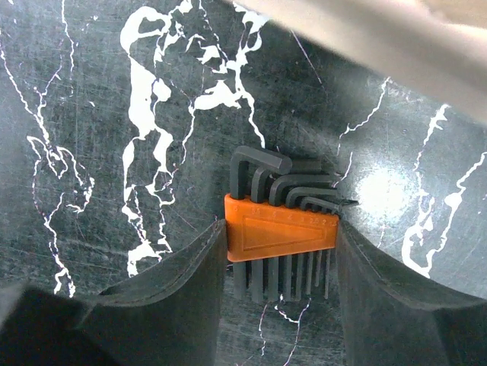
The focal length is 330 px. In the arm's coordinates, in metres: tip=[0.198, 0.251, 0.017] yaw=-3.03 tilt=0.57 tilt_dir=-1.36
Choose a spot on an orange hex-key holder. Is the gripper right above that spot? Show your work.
Orange hex-key holder: pixel (271, 232)
Spot straight below the gripper: (269, 225)
Gap right in the picture ≈ 0.001 m
Gap up in the picture ≈ -0.001 m
Picture right, in the arm's axes = (cos(yaw), sin(yaw)) = (cos(-3.03), sin(-3.03)) = (-0.994, -0.111)
Picture up, in the arm's axes = (-sin(yaw), cos(yaw)) = (0.111, -0.994)
Move = gap right * picture right + gap up * picture up = 0.001 * (-0.994, -0.111) + (-0.001) * (0.111, -0.994) = (-0.001, 0.001) m
New position = tip + move = (0.198, 0.251) + (-0.001, 0.001) = (0.197, 0.252) m
Length of the move = sqrt((-0.001)^2 + 0.001^2) = 0.001 m
Lined up (within 0.02 m)? 0.001 < 0.02, so yes
